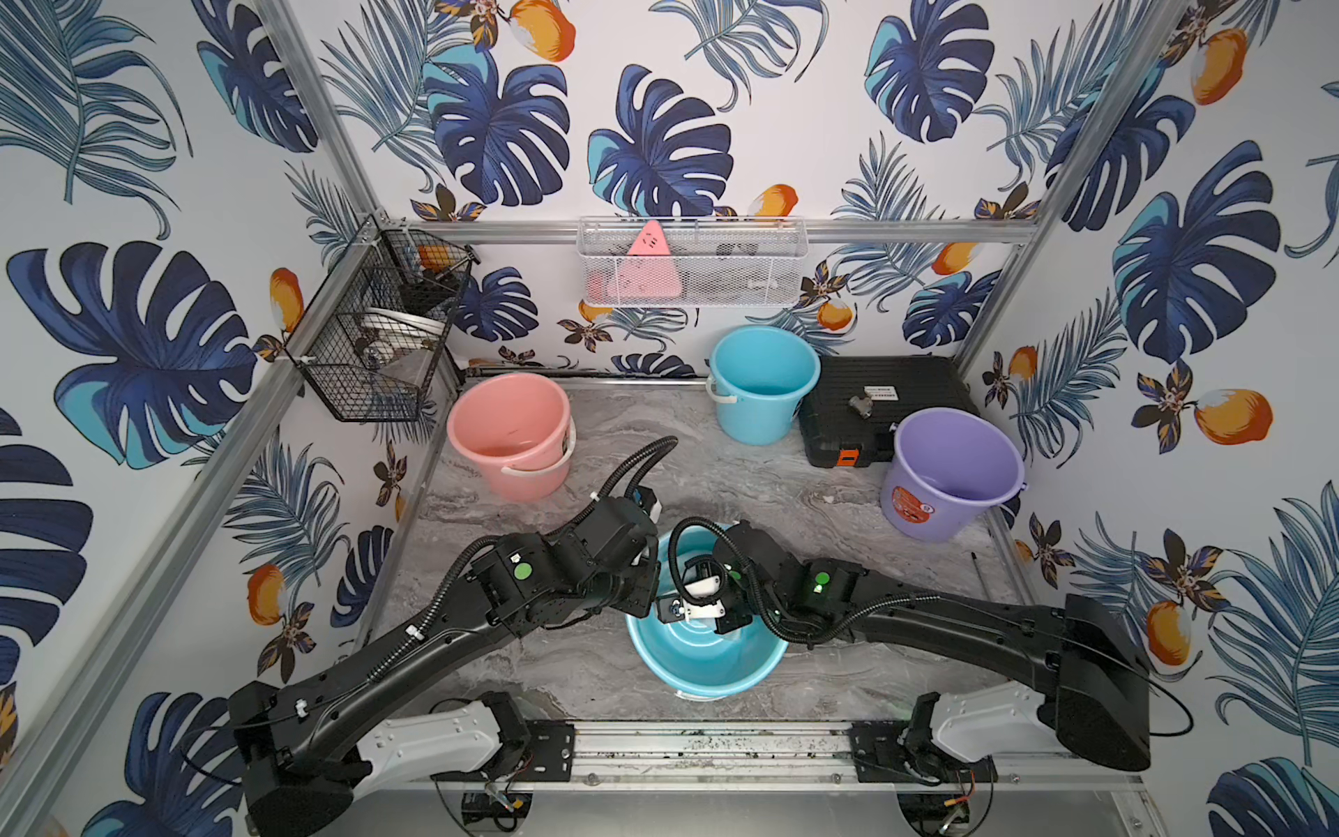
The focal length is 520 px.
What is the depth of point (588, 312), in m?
1.127
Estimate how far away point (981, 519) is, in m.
1.020
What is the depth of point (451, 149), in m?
0.852
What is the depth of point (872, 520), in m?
1.014
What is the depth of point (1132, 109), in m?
0.774
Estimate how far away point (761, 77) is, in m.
0.770
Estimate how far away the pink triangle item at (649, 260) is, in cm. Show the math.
True size ≈ 13.3 cm
Edge pixels: (649, 221), (649, 299)
Size in the image = 299 - 221 = 78 px
Depth = focal length * true size / size in the image = 520 * 13.3 / 78 = 88.7 cm
